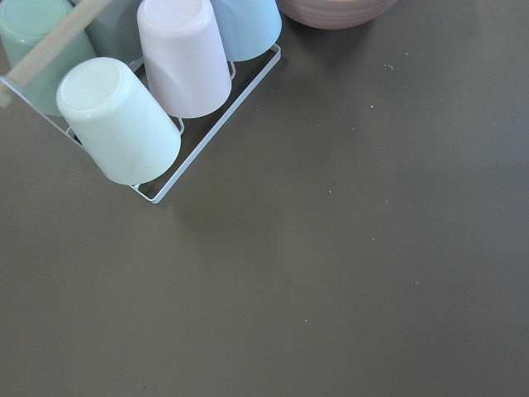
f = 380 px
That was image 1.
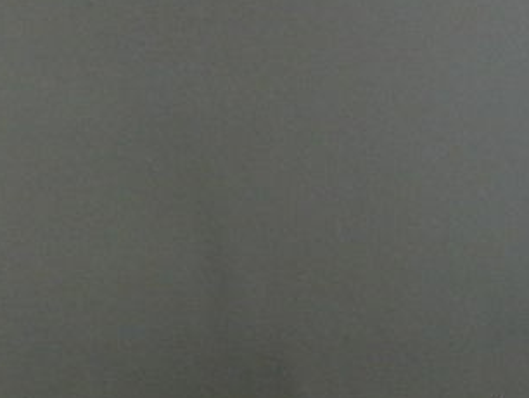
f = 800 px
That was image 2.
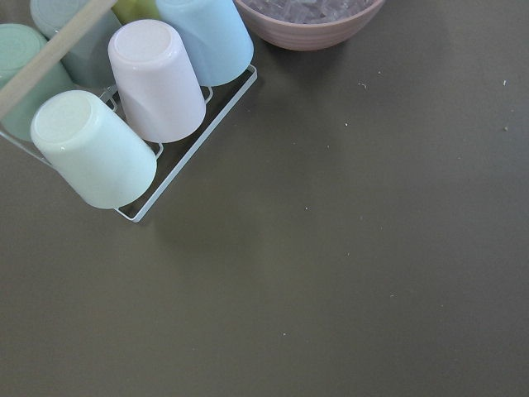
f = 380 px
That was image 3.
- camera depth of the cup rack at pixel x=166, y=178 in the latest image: 43 centimetres
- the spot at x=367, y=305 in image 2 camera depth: 26 centimetres
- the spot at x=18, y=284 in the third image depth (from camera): 41 centimetres
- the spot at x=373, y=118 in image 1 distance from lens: 43 centimetres
